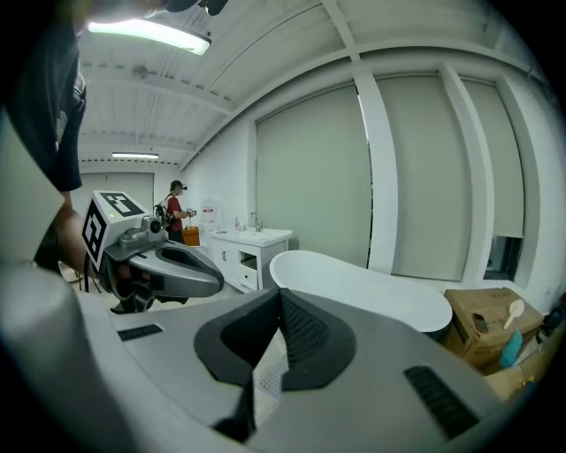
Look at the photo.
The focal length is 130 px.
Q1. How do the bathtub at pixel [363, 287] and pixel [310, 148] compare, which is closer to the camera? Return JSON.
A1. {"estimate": "bathtub at pixel [363, 287]"}

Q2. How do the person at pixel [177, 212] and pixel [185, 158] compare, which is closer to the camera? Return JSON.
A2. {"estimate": "person at pixel [177, 212]"}

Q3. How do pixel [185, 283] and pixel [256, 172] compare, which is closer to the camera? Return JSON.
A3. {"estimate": "pixel [185, 283]"}

